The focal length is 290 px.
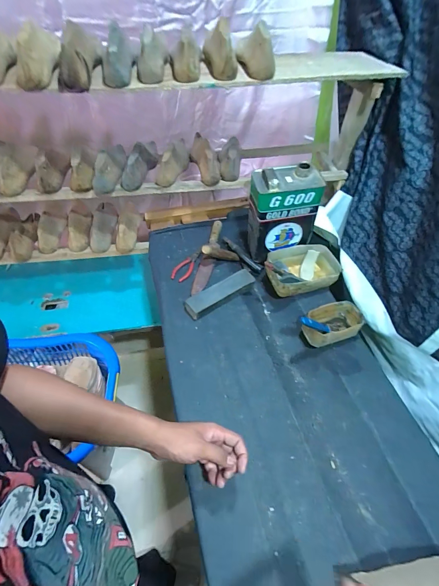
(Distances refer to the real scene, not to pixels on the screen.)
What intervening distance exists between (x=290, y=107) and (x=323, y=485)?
1232 mm

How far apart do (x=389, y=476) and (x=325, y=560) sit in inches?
7.39

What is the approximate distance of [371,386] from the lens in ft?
2.13

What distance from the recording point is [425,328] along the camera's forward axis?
2.316ft

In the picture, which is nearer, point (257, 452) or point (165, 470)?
point (257, 452)

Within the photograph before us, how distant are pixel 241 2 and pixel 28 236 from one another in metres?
1.07

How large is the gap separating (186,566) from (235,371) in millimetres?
982

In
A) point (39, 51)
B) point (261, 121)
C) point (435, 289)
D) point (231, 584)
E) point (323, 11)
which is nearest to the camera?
point (231, 584)

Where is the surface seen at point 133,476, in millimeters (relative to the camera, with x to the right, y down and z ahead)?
(-385, 821, 1306)

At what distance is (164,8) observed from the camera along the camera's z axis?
84.9 centimetres

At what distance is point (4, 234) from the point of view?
86.2 cm

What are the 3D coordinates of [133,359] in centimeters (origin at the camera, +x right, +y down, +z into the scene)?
(-48.5, 37.7, 164.6)

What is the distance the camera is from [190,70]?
592mm

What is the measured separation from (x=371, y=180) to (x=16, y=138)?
1098 mm

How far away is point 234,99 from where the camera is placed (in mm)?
1137

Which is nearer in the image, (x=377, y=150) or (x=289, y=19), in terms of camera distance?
(x=377, y=150)

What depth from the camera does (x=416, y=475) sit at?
54.1 centimetres

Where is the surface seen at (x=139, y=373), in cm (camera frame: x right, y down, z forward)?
(-44.9, 45.3, 164.4)

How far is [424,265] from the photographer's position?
683 millimetres

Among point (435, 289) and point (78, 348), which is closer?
point (435, 289)

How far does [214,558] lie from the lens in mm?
462

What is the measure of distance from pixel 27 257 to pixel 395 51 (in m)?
1.11

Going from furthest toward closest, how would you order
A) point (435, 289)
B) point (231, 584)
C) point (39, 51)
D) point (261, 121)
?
point (261, 121), point (435, 289), point (39, 51), point (231, 584)
